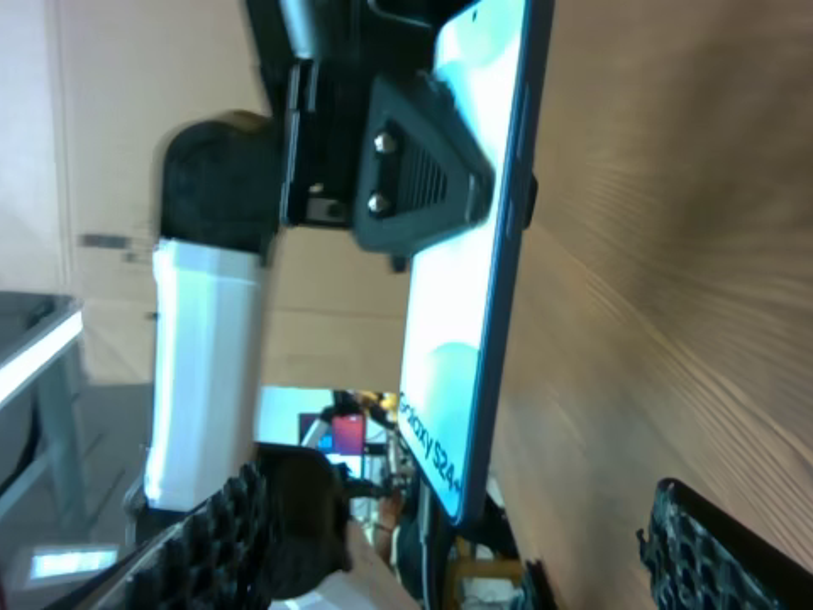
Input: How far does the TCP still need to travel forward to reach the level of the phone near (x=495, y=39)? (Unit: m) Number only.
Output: 0.093
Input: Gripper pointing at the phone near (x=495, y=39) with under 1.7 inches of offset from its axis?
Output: No
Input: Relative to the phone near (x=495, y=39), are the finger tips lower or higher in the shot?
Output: Lower
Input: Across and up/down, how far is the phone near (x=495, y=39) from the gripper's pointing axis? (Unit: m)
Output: 0.006 right, then 0.074 up
